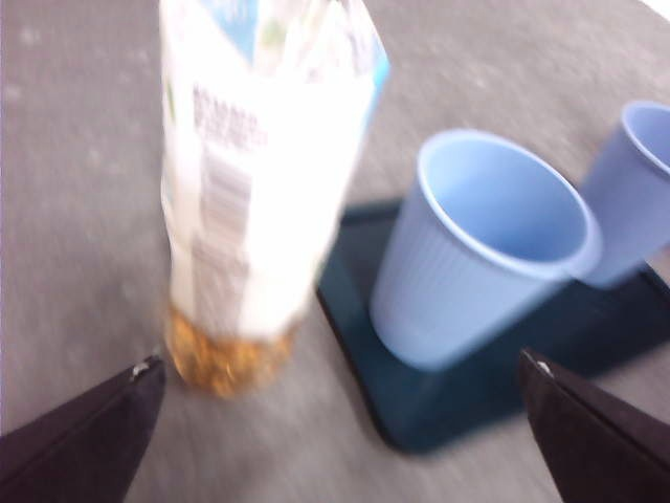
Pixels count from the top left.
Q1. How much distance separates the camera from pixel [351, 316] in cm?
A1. 27.9

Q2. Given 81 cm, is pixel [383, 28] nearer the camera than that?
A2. Yes.

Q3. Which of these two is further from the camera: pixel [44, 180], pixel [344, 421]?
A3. pixel [44, 180]

